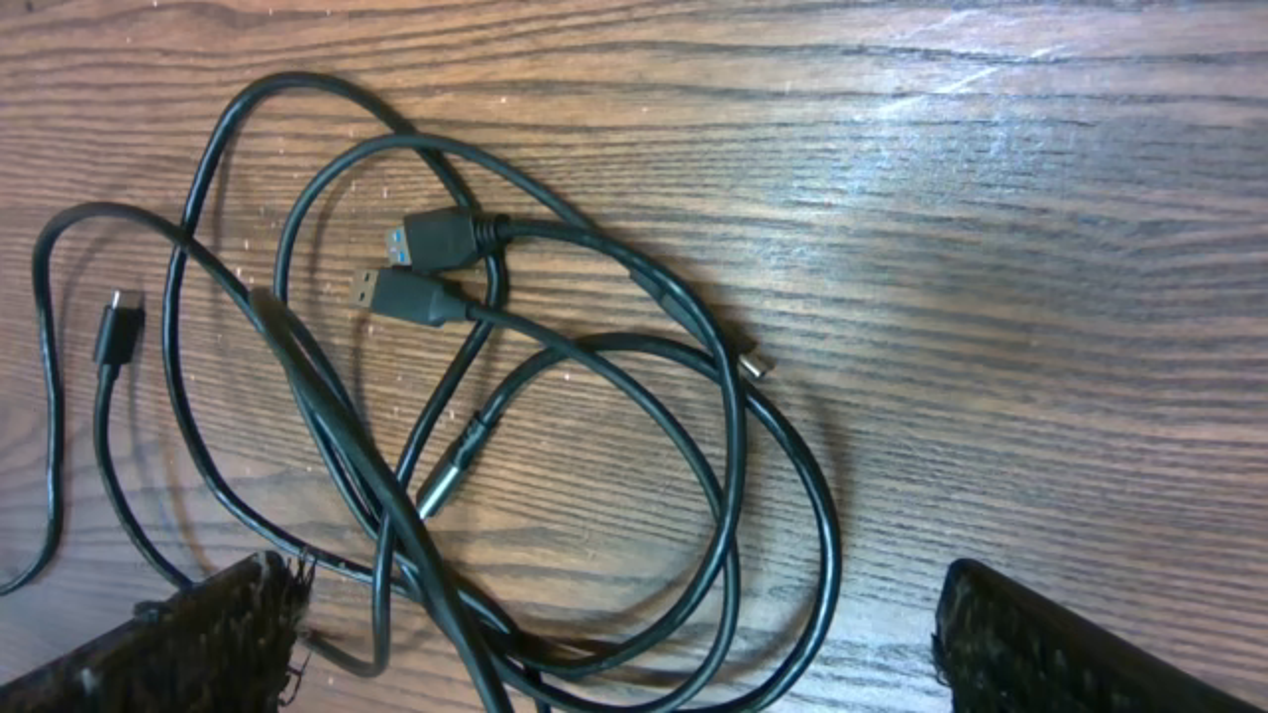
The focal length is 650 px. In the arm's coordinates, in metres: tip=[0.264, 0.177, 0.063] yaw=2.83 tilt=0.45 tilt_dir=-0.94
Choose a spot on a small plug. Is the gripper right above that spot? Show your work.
Small plug: at (121, 315)
Spot straight below the gripper: (728, 455)
Gap right in the image ~ -0.237 m
Gap up in the image ~ 0.022 m
Image right, in the arm's axes = (cos(yaw), sin(yaw)) = (cos(2.83), sin(2.83)) = (-0.952, 0.307)
Image up, in the arm's axes = (-sin(yaw), cos(yaw)) = (-0.307, -0.952)
Move = gap right * image right + gap up * image up = -0.237 * (-0.952, 0.307) + 0.022 * (-0.307, -0.952) = (0.219, -0.094) m
Target = tip + move = (0.264, 0.177) + (0.219, -0.094) = (0.483, 0.083) m
Length of the move = sqrt(0.219**2 + (-0.094)**2) = 0.238 m
Lined up (within 0.02 m)? 0.238 >= 0.02, so no
